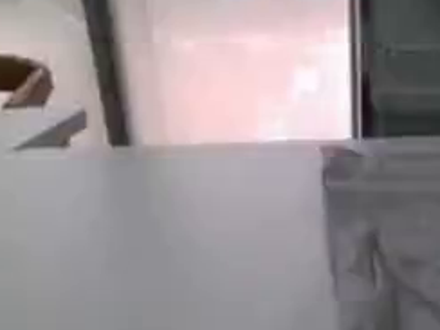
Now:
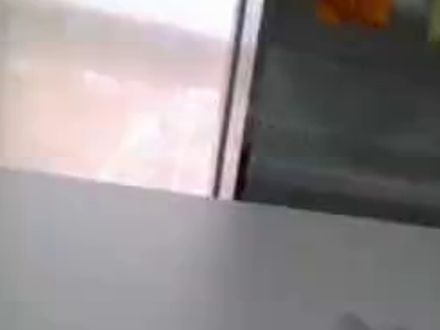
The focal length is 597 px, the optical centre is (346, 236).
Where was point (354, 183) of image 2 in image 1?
out of view
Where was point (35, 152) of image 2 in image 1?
[192, 124]
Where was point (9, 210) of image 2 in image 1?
[109, 187]
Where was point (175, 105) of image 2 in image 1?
[307, 52]
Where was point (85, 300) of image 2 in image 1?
[155, 268]
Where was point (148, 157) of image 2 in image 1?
[291, 109]
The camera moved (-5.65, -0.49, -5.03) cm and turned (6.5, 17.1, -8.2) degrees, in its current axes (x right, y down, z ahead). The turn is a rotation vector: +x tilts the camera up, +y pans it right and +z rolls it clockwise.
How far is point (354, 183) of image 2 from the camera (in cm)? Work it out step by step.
Match in image 1: out of view, so can't triangulate
Depth ≈ 116.2 cm
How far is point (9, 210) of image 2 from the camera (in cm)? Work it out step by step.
Match in image 1: (109, 187)
Lens distortion: small
Corrected for the turn = (109, 187) rotated by (-6.5, -17.1, 8.2) degrees = (-123, 199)
Parallax in x = -123 - 9 = -132 px
Pixels from centre = -123 - 346 = -469 px
Depth = (focal length × move right - pixels from centre × move ahead) / parallax = (597 × (-5.65) - (-469) × (-5.03)) / (-132) = (-3373.05 - 2359.07) / (-132) = -5732.12 / (-132) = 43.4 cm
